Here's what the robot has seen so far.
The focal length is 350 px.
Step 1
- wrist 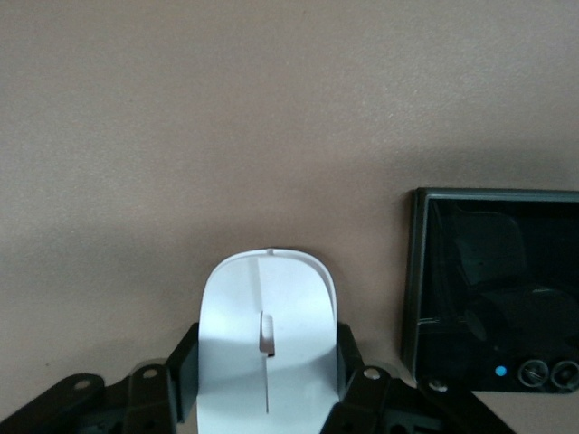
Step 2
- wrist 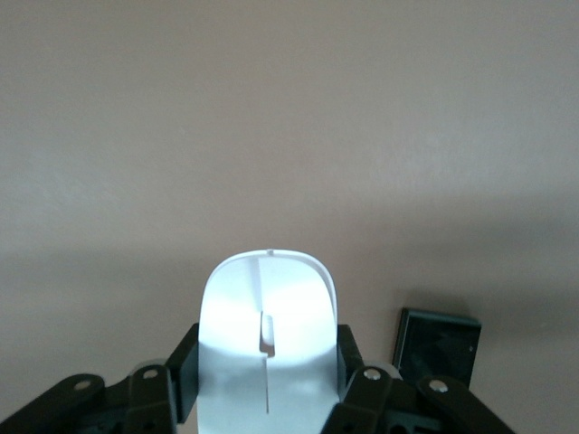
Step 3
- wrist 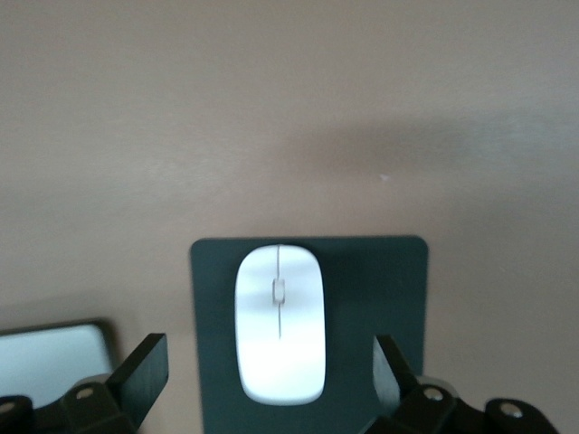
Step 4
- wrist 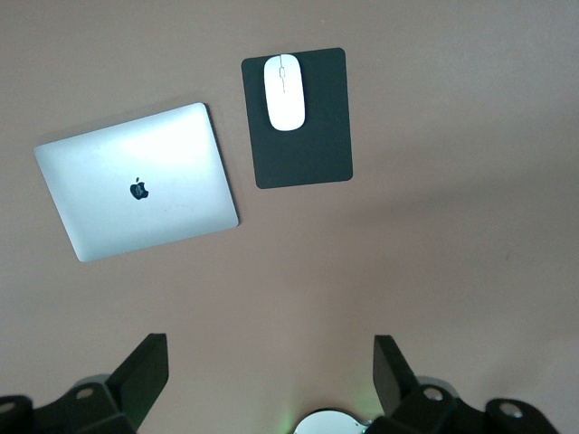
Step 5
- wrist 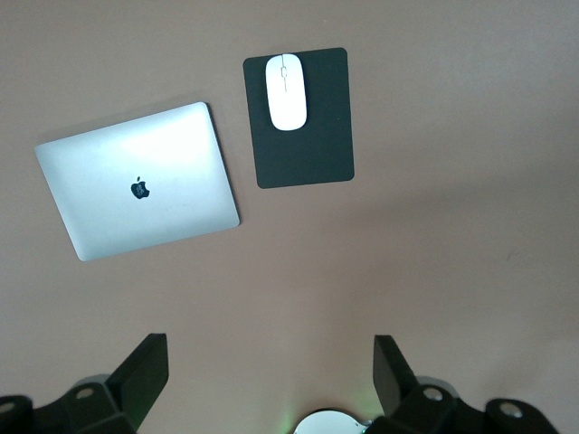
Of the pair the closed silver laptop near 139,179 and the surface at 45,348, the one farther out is the surface at 45,348.
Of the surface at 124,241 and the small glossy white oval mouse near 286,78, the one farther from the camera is the surface at 124,241.
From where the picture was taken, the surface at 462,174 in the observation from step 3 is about 23.2 cm away.
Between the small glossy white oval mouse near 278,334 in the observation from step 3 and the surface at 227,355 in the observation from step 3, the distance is 5.4 cm.
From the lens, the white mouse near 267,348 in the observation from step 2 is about 13.6 cm away.
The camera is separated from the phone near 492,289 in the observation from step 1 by 13.6 cm.
